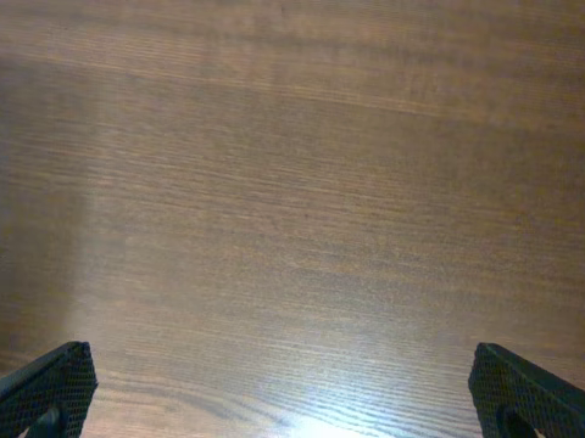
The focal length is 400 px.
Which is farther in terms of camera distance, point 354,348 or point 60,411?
point 354,348

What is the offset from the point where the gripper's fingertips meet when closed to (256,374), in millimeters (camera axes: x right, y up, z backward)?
(-26, -94, -232)

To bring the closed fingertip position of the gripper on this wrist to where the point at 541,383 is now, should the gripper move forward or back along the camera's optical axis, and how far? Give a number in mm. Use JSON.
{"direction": "back", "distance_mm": 22}

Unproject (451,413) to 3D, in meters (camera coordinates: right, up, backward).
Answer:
(0.133, -0.163, -0.336)

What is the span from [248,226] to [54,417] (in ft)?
0.814

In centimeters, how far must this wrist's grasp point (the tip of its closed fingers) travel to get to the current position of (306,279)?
23.4

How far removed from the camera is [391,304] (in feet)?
1.089

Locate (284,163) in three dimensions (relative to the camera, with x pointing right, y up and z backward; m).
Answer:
(-0.007, 0.046, -0.326)

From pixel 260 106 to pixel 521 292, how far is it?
0.268 metres

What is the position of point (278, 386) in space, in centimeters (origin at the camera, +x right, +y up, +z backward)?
(-1.2, -13.9, -32.8)

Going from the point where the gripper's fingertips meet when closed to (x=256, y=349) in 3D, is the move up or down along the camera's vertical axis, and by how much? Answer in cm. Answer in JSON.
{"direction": "down", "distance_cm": 7.4}

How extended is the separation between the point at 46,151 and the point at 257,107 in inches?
6.97

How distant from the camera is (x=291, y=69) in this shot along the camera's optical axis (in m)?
0.325

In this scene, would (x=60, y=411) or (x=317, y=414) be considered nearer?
(x=60, y=411)

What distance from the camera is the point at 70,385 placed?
8.3 centimetres

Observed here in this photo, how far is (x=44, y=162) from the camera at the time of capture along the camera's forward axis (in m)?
0.316

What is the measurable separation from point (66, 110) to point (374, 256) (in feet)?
0.923

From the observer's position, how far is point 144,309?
0.321 meters

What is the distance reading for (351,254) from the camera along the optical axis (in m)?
0.330

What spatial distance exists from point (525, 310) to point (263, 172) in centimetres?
24.9

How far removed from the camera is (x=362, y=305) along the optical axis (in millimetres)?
331

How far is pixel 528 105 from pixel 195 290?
12.52 inches

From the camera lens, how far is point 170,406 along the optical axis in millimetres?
323

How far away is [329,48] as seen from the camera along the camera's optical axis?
0.327 meters
